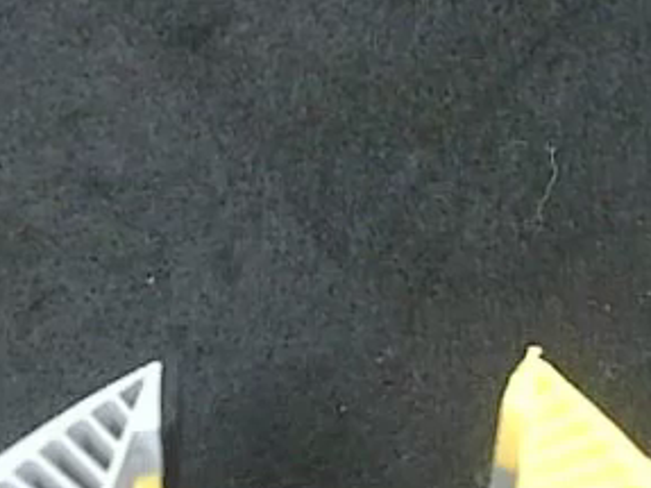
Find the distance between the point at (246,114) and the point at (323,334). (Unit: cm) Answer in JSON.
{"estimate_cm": 4.3}

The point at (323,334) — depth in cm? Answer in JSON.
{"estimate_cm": 19.0}

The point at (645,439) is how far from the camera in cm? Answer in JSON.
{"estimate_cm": 20.9}

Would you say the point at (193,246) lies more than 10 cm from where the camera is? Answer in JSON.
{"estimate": true}

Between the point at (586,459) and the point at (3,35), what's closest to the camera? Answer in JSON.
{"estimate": "point at (586,459)"}

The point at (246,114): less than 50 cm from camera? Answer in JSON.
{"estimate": true}

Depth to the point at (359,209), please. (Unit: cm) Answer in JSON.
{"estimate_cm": 19.7}

